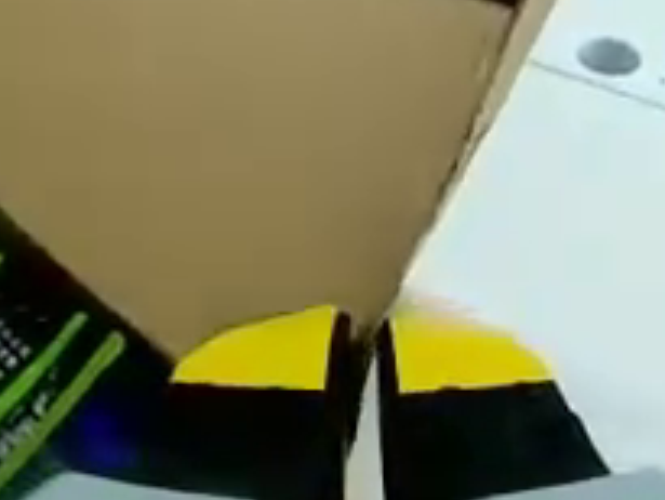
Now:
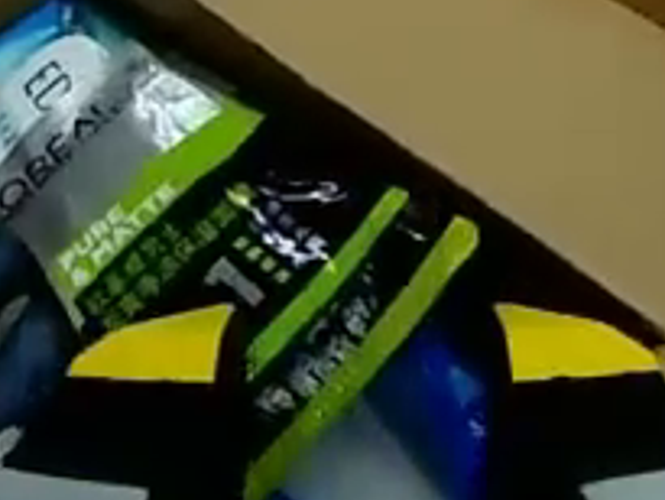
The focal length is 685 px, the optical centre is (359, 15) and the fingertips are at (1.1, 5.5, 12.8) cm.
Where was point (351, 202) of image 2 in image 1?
[51, 322]
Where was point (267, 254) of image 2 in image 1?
out of view
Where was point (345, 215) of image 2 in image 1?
[46, 331]
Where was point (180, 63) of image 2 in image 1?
out of view
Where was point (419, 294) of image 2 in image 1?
[79, 385]
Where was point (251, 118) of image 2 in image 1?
out of view
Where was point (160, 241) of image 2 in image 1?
out of view
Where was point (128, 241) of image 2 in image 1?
out of view
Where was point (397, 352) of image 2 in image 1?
[58, 428]
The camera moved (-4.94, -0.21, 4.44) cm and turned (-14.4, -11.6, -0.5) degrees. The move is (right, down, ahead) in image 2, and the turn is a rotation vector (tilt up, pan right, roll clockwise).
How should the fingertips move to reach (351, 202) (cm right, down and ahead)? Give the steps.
In image 1: (51, 322)
Lens distortion: too large to triangulate
Depth by eye ≈ 15.4 cm
Right of the camera = (x - centre x) × depth / focal length = (351 - 359) × 15.4 / 685 = -0.2 cm
Down from the camera = (y - centre y) × depth / focal length = (202 - 15) × 15.4 / 685 = 4.2 cm
From the fingertips = (right, down, depth) - fingertips = (-0.2, 4.2, 15.4) - (1.1, 5.5, 12.8) = (-1.3, -1.3, 2.6) cm
If I closed now, would that point be between the fingertips? no
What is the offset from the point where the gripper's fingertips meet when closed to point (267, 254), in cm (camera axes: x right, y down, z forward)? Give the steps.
In image 1: out of view, so can't triangulate
Depth by eye ≈ 15.0 cm
Right of the camera ≈ -2.1 cm
Down from the camera ≈ 5.5 cm
From the fingertips = (right, down, depth) - fingertips = (-2.1, 5.5, 15.0) - (1.1, 5.5, 12.8) = (-3.2, 0.0, 2.2) cm
If I closed now, would that point be between the fingertips? no
